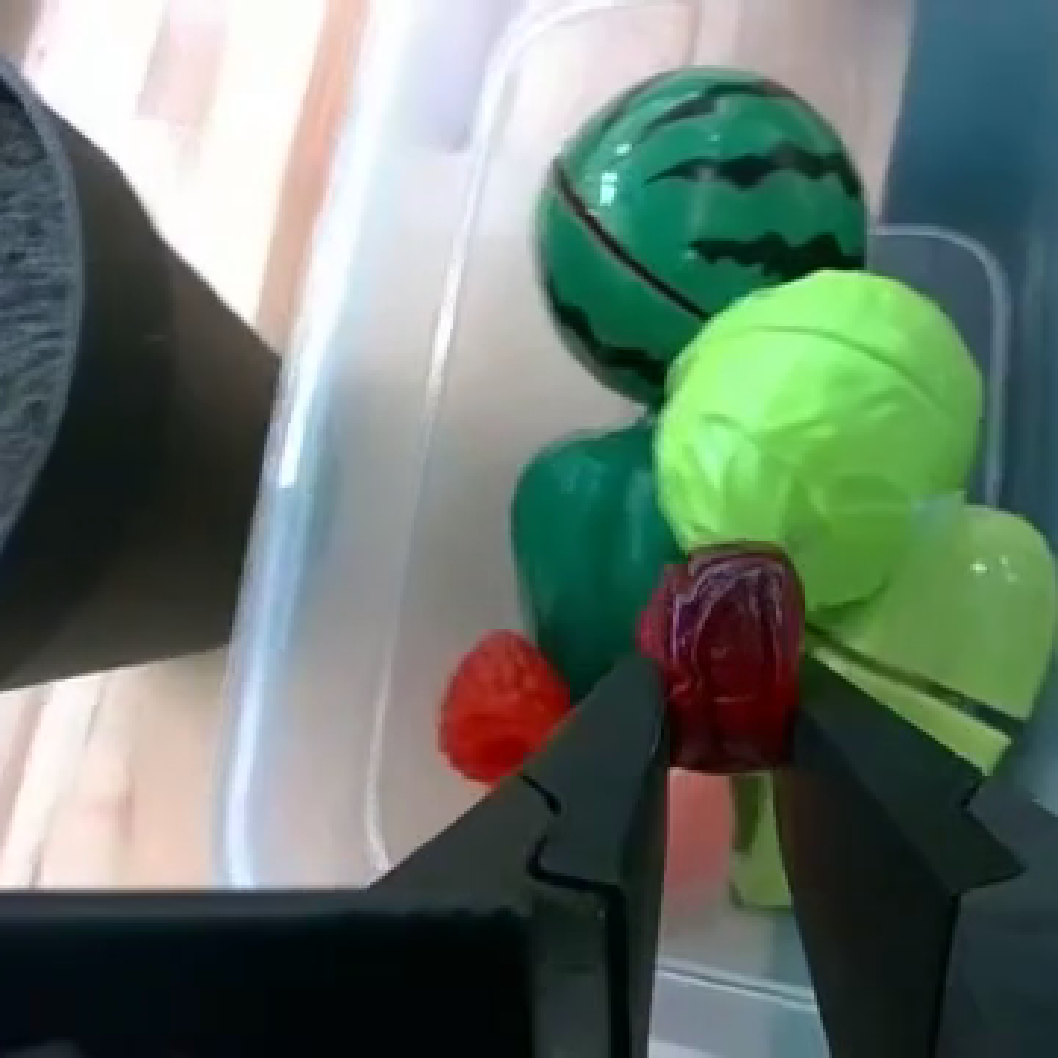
1. From the image, estimate how long the small dark red berry really is. (in millimeters) Number only.
23
2. what depth is the striped watermelon ball at
(in millimeters) Number only.
154
3. Of the small dark red berry and the red strawberry, which is a longer way from the camera?
red strawberry
4. Jaw opening for the small dark red berry? (in millimeters) Number only.
15
